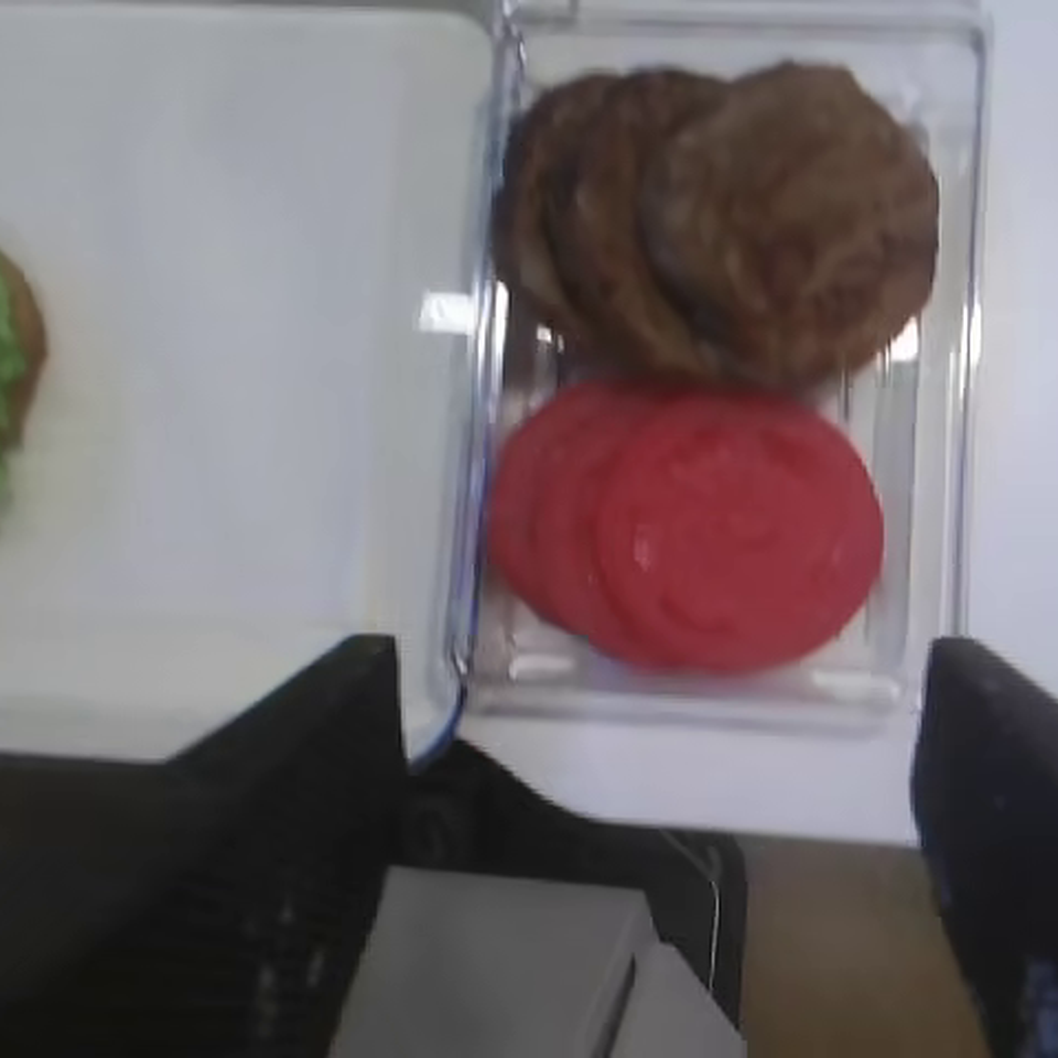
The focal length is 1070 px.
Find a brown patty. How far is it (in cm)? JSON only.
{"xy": [787, 203], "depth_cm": 27.6}
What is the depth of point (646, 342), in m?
0.274
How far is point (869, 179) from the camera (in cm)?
29.2
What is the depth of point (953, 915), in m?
0.109
